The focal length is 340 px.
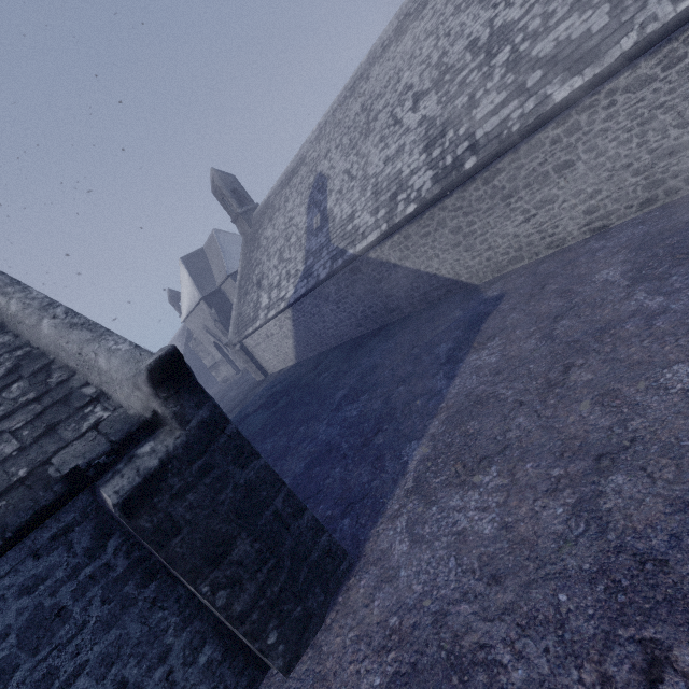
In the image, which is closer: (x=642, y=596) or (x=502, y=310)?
(x=642, y=596)

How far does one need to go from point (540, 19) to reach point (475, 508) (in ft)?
33.9

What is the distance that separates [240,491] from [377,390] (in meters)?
5.14

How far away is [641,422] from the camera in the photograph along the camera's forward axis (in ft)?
11.1

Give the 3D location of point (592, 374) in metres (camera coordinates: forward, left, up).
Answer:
(4.32, -3.11, -0.37)

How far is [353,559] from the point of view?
4188mm

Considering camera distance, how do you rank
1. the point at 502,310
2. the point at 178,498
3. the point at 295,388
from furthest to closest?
the point at 295,388
the point at 502,310
the point at 178,498

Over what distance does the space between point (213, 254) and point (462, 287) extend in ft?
90.0

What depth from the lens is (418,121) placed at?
1065cm

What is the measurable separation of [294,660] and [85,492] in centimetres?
266

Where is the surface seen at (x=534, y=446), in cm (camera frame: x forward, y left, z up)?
(395, -218, -117)

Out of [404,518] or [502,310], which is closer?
[404,518]

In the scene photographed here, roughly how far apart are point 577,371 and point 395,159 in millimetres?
9348

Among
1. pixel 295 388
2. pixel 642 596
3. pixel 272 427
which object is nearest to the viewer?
pixel 642 596

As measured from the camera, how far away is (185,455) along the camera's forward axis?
11.0ft

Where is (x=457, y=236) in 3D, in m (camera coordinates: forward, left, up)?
(9.91, -3.24, 3.11)

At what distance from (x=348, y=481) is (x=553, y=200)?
7823mm

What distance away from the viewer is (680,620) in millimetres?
2117

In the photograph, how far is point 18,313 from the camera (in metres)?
4.52

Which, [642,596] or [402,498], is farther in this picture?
[402,498]

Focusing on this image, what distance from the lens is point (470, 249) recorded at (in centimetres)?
989

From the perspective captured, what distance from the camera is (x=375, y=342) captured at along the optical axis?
1221cm

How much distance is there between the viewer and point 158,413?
3.40 meters
